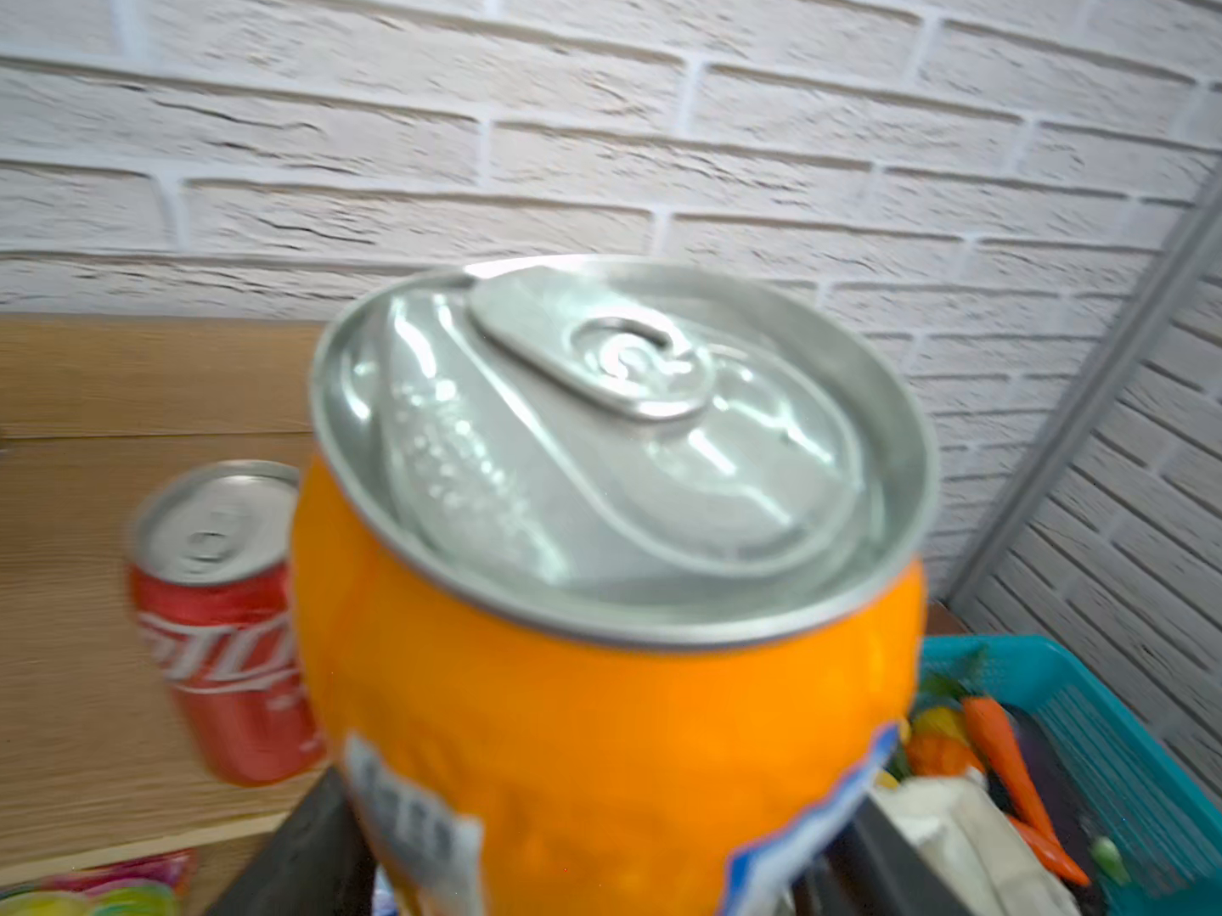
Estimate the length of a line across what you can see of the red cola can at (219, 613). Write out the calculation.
Actual span ≈ 12.1 cm
Opposite edges: (206, 464), (235, 785)
Span in pixels = √((235 − 206)² + (785 − 464)²) = 322 px
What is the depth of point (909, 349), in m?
0.58
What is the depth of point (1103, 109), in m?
0.49
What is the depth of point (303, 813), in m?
0.07
